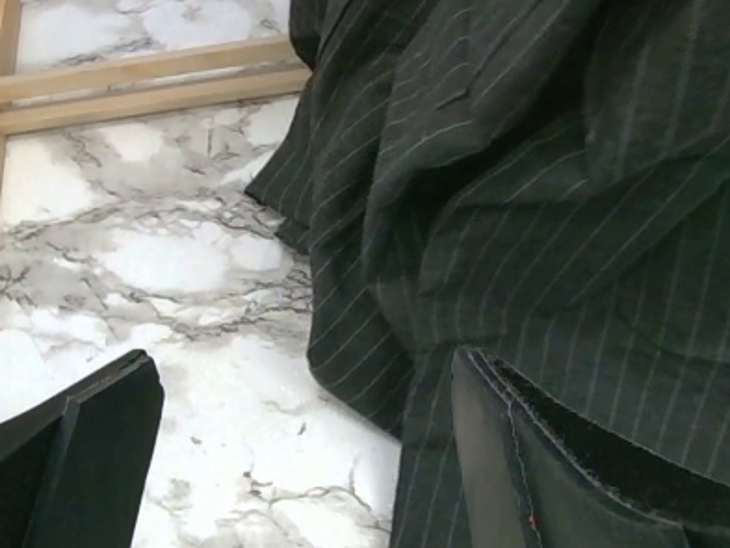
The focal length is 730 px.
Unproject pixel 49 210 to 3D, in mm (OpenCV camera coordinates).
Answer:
(-200, -40, 453)

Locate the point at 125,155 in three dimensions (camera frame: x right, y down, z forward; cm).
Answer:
(-15.7, -7.8, 47.2)

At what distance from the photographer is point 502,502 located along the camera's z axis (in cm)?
10.7

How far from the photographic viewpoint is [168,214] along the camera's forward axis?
44.7 cm

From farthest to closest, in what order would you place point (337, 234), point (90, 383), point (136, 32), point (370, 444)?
point (136, 32) → point (370, 444) → point (337, 234) → point (90, 383)

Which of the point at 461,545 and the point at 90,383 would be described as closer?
the point at 90,383

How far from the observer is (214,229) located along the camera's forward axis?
1.444ft

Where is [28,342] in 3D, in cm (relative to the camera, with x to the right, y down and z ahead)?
(-19.2, 3.9, 40.7)

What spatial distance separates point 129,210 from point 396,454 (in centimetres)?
22.4

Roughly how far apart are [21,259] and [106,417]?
36.6 cm

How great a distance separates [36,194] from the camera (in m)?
0.46

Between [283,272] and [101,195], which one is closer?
[283,272]

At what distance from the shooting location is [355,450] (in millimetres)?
370

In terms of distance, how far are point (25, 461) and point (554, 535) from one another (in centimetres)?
6.3

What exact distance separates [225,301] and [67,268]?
10.2 cm

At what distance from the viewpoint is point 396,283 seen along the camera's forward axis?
0.944 ft

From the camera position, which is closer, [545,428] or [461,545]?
[545,428]

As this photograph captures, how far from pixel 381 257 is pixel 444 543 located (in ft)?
0.46

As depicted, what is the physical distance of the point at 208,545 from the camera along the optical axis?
349 mm

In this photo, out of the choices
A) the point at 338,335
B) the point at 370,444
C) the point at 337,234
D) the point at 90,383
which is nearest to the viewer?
the point at 90,383

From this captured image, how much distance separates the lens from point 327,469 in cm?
36.5

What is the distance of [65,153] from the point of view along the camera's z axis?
475 mm

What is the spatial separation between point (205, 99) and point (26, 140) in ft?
0.41
